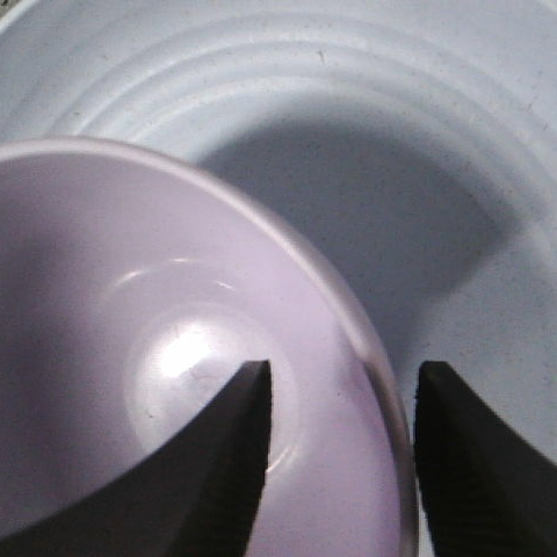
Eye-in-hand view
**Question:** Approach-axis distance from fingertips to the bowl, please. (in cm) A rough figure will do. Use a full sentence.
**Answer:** In the pointing direction, the distance still to close between the jaws and the bowl is 3 centimeters.

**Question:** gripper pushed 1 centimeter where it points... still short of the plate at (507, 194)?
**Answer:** Yes.

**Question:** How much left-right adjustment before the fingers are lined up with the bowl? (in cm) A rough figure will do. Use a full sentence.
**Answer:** The side offset from the fingertips to the bowl works out to 5 centimeters to the left.

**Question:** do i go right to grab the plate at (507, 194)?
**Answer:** Yes.

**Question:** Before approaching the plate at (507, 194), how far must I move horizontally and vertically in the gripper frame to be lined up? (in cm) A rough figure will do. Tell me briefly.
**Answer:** It's 4 centimeters to the right and 4 centimeters up.

